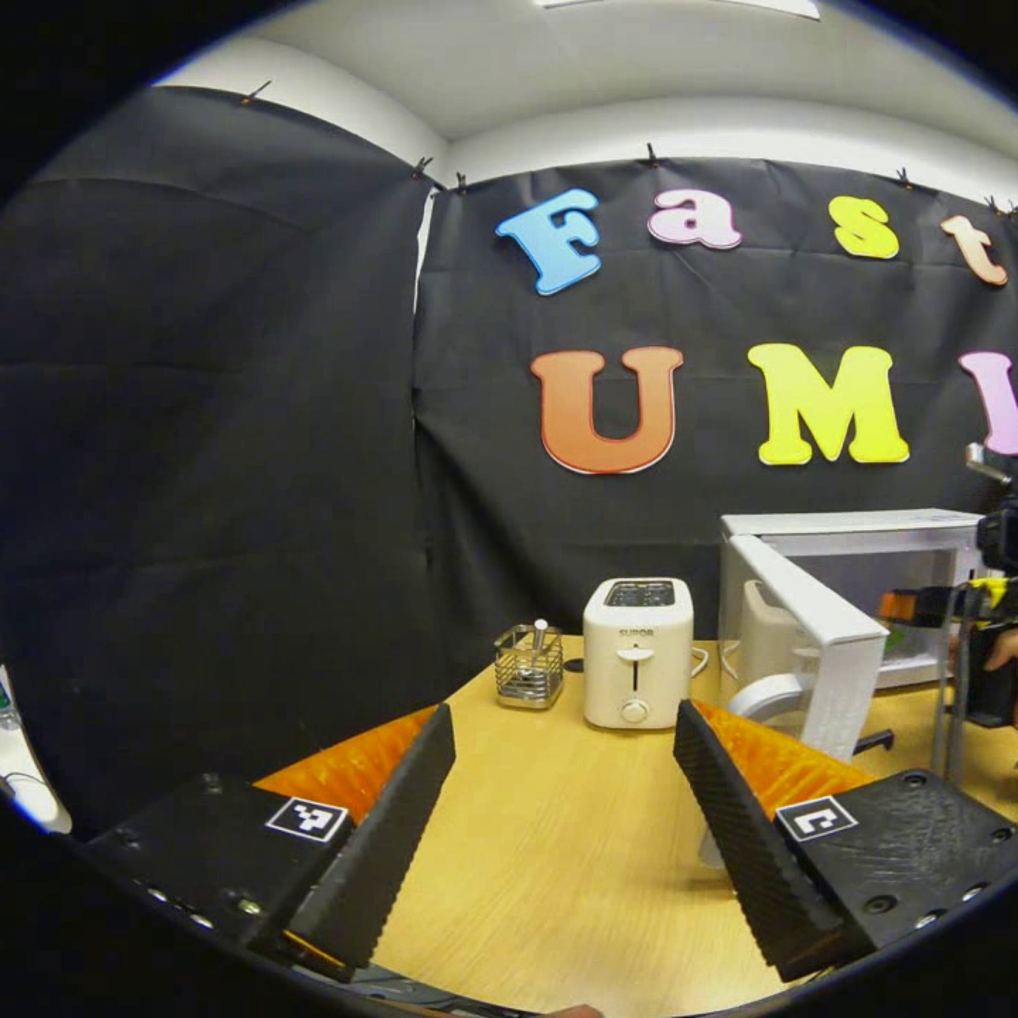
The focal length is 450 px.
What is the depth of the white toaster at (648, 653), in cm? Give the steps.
Actual span ≈ 11.1 cm
Edges: (584, 653), (692, 653)
Span in pixels = 692 - 584 = 108 px
Distance = focal length · actual span / span in pixels = 450 · 11.1 / 108 = 46.2 cm
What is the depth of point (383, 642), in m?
0.805
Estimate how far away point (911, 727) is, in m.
0.339
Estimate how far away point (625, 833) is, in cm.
27.1
